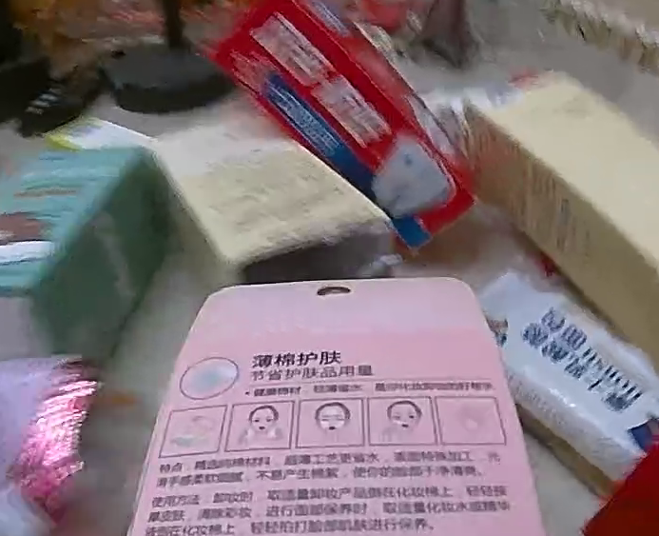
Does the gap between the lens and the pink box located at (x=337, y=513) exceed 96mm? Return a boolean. False
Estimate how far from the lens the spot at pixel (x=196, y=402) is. Roughly 97mm
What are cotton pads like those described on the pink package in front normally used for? They are used for removing makeup and applying skincare liquids such as toner.
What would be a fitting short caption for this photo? Assorted packaged goods on a pale surface
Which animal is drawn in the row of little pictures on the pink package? No animal; they show a person's face
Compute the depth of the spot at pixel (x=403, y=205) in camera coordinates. Roughly 208mm
